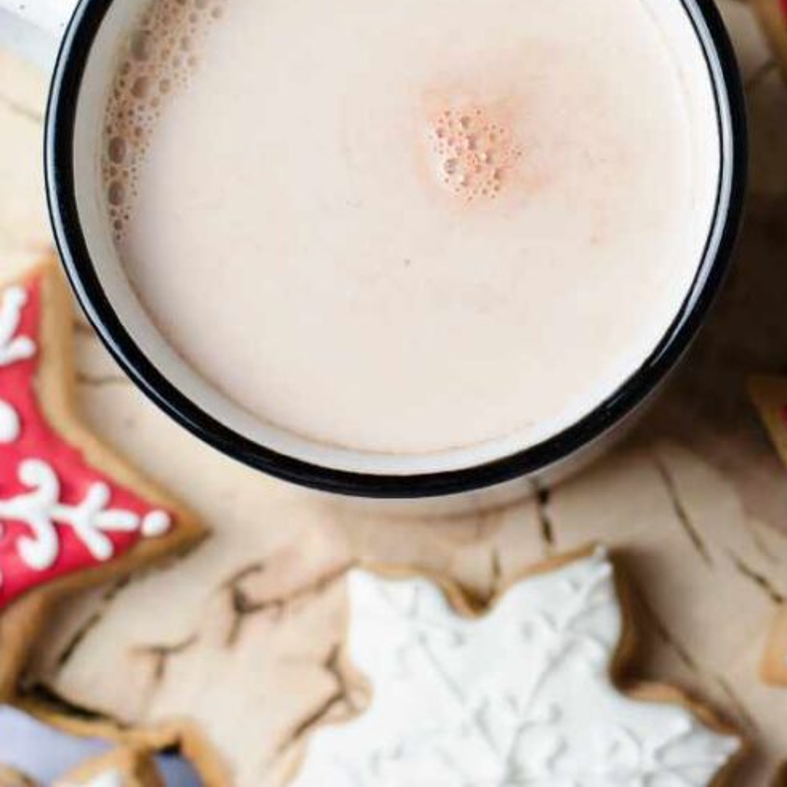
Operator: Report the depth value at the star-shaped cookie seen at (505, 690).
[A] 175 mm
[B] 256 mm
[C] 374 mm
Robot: C
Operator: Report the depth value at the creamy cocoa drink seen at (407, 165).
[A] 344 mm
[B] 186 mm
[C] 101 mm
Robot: A
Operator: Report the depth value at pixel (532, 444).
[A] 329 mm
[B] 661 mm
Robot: A
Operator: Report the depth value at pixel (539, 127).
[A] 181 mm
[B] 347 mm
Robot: B
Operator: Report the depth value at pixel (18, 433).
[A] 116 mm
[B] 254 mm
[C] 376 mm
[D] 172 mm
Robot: C
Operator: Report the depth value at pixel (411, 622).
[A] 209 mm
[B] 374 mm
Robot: B
